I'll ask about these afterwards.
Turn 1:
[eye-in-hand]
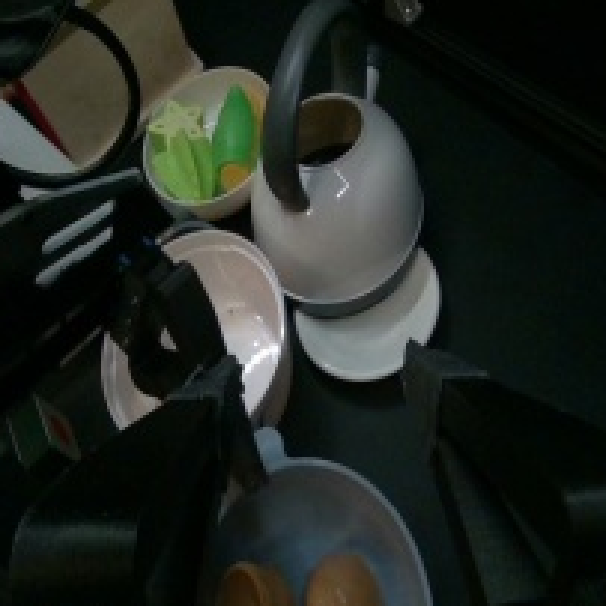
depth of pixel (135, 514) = 7.3 centimeters.
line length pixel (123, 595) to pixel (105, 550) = 0.6 centimeters.
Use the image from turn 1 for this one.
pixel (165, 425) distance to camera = 10.0 centimeters.
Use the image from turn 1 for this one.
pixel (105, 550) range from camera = 7.0 centimeters.
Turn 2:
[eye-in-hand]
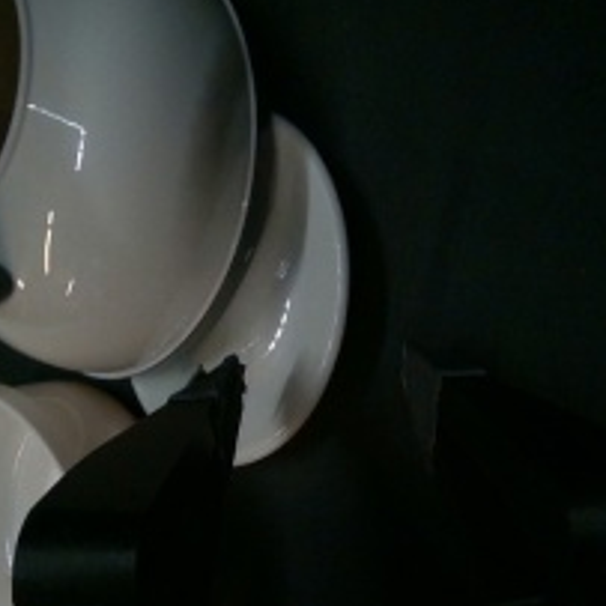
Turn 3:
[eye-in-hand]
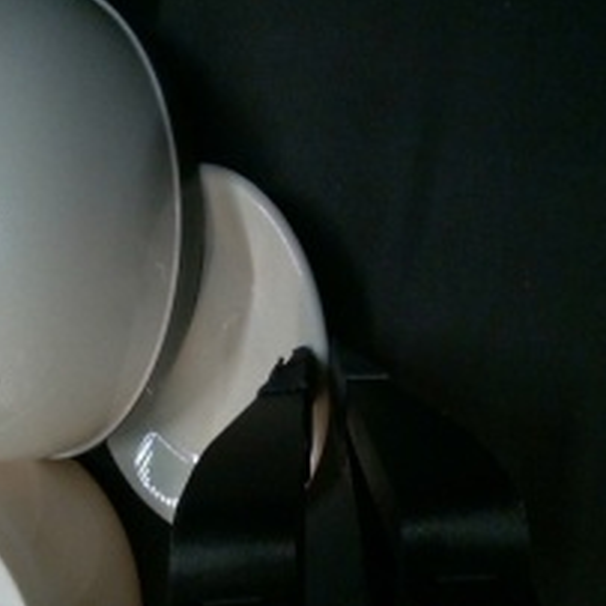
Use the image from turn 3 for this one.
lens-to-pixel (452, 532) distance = 7.0 centimeters.
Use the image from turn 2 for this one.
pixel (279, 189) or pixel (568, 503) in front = Pixel (568, 503).
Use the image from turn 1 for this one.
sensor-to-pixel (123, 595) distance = 7.0 centimeters.
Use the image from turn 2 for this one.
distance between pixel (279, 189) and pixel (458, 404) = 8.5 centimeters.
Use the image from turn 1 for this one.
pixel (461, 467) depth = 11.8 centimeters.
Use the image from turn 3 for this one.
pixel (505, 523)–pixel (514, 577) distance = 0.6 centimeters.
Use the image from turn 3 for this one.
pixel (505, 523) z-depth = 7.0 centimeters.
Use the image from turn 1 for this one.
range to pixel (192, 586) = 10.4 centimeters.
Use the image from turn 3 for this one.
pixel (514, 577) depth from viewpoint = 7.0 centimeters.
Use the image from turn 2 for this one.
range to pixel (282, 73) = 18.1 centimeters.
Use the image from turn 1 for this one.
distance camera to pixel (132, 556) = 7.0 centimeters.
